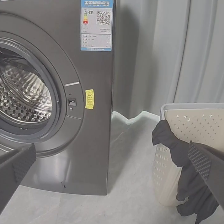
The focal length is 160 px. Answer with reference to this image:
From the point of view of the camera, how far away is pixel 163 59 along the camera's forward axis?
3.049 ft

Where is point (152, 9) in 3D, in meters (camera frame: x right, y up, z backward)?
(0.231, 0.550, -0.753)

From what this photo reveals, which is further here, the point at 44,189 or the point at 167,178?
the point at 44,189

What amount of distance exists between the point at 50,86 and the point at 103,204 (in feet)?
1.780

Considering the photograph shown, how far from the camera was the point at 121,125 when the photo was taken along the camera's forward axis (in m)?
1.101

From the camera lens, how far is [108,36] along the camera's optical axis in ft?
1.028

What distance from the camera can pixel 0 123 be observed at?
51.1cm

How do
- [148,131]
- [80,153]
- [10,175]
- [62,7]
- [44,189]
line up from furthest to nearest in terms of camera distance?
[148,131] → [44,189] → [80,153] → [62,7] → [10,175]

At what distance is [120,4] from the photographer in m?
0.751

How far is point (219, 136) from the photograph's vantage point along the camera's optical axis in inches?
28.64

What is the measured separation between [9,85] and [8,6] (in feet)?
1.132

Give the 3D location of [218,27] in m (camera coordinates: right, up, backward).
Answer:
(0.680, 0.484, -0.810)

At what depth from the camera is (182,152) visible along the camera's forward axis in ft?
1.414

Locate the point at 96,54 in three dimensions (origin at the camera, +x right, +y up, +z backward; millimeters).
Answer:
(-35, 123, -337)

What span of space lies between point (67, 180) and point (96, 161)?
0.171 m

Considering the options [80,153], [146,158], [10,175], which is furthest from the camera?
[146,158]

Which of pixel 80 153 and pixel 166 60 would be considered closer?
pixel 80 153

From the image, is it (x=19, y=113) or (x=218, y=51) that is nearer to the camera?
(x=19, y=113)

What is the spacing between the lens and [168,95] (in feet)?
3.408

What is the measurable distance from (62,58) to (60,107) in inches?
5.38

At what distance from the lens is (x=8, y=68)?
0.511m

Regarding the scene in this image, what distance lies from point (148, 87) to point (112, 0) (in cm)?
84.3

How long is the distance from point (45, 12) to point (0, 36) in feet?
0.473
